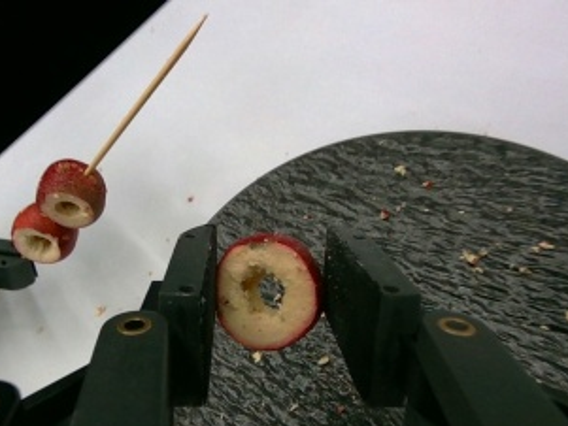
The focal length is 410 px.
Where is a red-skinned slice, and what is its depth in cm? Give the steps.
Location: (267, 264)
Edges: (269, 234), (269, 349)
Apparent span = 349 - 234 = 115 px
True span ~ 2.6 cm
Depth = focal length * true span / apparent span = 410 * 2.6 / 115 = 9.3 cm
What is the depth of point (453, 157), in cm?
18.4
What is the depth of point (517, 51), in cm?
22.3
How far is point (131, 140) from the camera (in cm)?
34.3
